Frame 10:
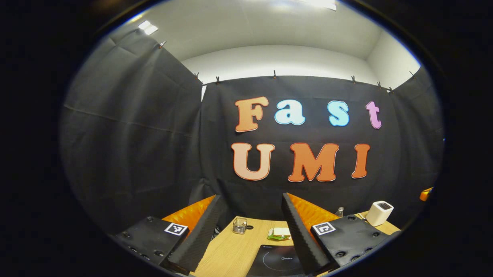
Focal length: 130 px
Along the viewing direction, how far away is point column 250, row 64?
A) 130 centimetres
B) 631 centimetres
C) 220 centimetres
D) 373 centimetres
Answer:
A
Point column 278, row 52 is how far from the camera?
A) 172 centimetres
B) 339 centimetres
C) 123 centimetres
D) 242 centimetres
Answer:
C
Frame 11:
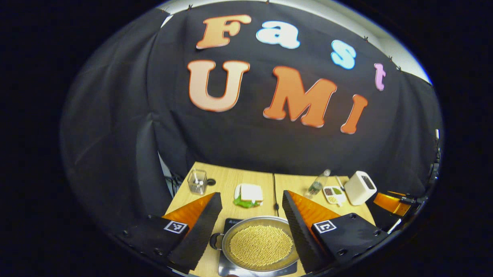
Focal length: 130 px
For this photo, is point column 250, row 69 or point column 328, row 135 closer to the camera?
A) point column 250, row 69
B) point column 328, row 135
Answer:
A
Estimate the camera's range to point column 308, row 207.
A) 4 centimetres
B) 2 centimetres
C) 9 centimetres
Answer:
C
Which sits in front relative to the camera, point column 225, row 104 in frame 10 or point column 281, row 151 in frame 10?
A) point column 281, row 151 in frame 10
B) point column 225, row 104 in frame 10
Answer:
A
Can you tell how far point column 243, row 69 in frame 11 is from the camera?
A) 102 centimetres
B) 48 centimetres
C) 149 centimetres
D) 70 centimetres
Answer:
B
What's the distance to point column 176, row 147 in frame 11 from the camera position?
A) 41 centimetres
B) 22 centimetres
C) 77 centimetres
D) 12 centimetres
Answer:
C
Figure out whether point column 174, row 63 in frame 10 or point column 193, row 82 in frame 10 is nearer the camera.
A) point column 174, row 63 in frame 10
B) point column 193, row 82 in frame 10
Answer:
A
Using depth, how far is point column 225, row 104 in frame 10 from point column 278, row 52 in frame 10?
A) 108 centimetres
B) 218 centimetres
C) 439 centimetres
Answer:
A
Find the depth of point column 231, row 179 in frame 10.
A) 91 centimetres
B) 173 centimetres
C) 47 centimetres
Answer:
A
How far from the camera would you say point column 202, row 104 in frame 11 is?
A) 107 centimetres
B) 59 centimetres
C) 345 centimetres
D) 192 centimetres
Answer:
B
